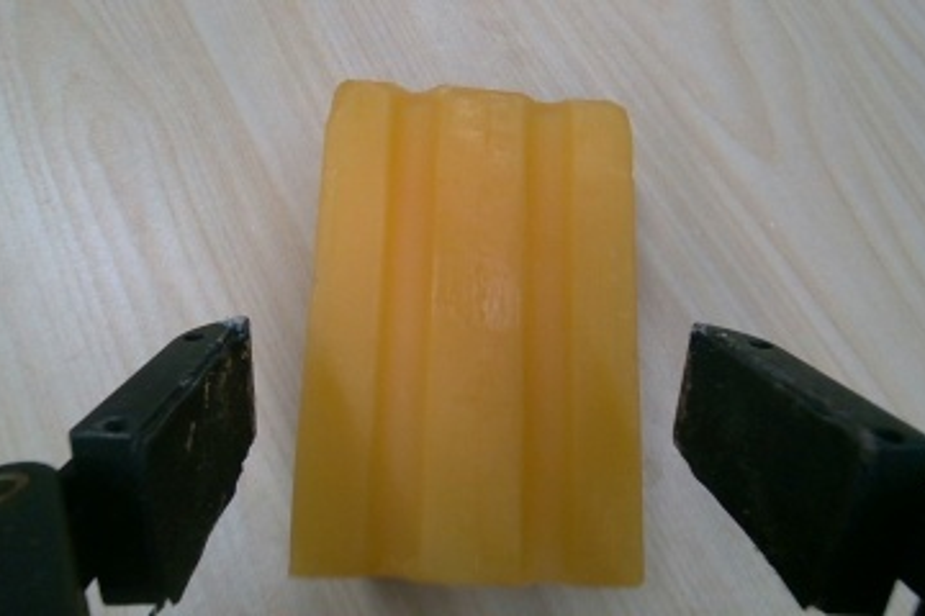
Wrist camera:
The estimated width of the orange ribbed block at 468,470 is 7.1 centimetres.
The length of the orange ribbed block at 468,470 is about 10.6 centimetres.
